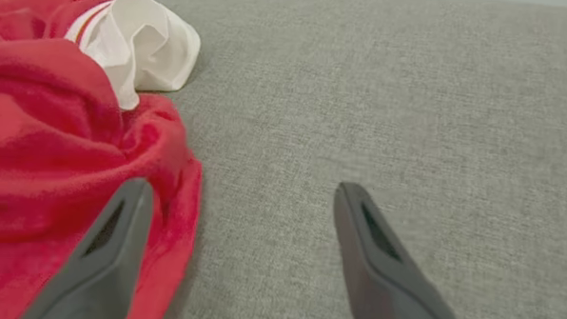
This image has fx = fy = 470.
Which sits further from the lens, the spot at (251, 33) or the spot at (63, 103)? the spot at (251, 33)
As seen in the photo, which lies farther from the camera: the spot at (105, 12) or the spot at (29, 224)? the spot at (105, 12)
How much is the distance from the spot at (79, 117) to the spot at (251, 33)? ~14.4 cm
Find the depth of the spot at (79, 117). ~17.5 cm
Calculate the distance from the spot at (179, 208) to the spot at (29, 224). ~5.4 cm
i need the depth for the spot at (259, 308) ~16.4 cm
